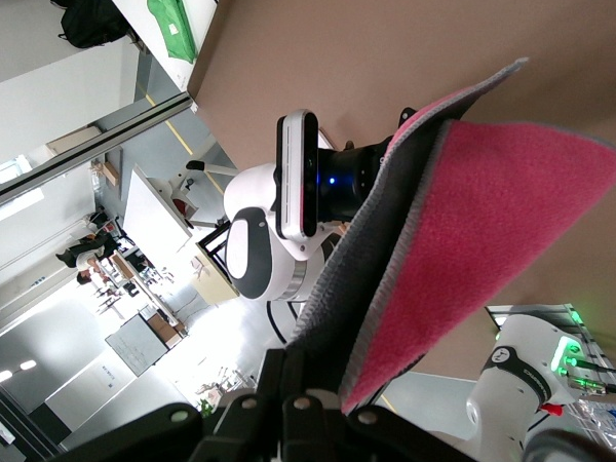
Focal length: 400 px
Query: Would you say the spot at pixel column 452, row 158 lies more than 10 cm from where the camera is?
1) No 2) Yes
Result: 2
